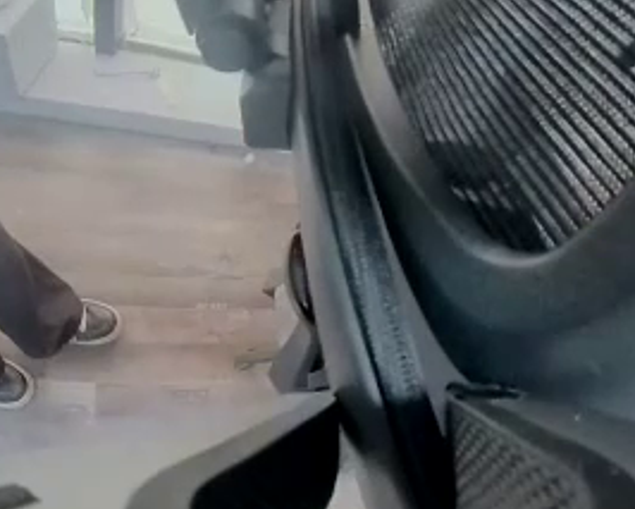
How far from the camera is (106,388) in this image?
33.61 inches

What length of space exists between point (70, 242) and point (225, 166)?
0.55 m

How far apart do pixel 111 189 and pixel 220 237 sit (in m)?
0.36

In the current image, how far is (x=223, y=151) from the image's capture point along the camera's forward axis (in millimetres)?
1257

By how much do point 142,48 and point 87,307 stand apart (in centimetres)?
83.4

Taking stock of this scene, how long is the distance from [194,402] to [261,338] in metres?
0.26

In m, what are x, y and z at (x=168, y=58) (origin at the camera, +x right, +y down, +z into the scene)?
(-0.551, -0.672, 1.154)

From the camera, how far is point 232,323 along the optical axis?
1.05m

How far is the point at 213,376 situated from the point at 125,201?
0.56 meters

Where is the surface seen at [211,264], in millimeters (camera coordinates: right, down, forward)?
(-321, 31, 1097)

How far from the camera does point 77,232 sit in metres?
0.95

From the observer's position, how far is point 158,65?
1.12 metres

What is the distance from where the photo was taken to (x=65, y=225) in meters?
0.94

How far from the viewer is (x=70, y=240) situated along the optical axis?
0.94m

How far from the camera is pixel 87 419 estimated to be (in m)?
0.80

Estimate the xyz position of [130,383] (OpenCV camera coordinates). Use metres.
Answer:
(-0.479, 0.328, 0.879)

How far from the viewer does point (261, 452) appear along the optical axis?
0.08 m

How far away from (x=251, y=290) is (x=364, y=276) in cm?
104.8
